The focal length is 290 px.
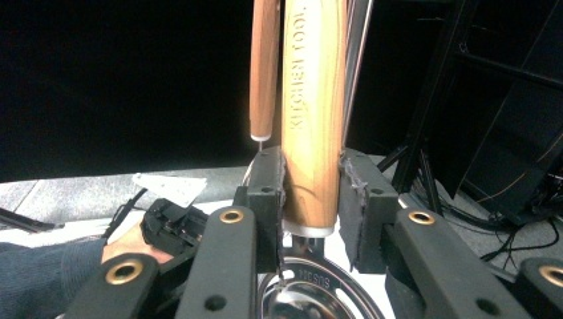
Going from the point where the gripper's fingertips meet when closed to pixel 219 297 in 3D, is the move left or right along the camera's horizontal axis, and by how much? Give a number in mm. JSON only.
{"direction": "left", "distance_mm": 19}

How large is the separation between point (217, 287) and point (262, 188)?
0.032 metres

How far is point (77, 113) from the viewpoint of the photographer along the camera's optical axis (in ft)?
3.703

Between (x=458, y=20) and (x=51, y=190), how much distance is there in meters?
2.036

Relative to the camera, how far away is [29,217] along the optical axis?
132.6 centimetres

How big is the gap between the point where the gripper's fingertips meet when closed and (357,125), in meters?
1.462

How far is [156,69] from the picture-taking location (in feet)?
3.639

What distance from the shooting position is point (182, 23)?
104.3 centimetres

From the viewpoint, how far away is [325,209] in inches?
4.04

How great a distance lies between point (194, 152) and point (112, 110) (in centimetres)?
37.6

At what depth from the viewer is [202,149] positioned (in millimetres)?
1360

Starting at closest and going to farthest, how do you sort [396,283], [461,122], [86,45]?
[396,283], [86,45], [461,122]

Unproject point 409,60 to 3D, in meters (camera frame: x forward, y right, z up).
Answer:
(1.359, 0.608, 0.465)

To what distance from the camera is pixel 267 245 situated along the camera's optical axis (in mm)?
79

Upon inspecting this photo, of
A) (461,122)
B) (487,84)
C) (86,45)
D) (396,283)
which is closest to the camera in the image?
(396,283)

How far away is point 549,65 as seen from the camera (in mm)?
1099

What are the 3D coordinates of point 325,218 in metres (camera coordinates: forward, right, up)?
(0.103, 0.016, -0.021)

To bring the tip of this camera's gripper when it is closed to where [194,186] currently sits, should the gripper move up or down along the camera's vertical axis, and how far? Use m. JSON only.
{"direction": "down", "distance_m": 0.029}

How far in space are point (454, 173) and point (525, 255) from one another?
477mm

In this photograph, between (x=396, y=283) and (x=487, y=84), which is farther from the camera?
(x=487, y=84)

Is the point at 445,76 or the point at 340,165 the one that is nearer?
the point at 340,165

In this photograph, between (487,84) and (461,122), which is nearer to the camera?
(487,84)

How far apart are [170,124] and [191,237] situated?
0.962 m

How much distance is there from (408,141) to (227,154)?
90.9cm

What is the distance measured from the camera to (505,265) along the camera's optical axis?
49.34 inches

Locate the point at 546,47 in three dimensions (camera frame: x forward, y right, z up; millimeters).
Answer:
(1031, 952, 401)

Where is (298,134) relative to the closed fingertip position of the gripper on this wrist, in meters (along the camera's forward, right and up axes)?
(-0.013, -0.003, 0.015)
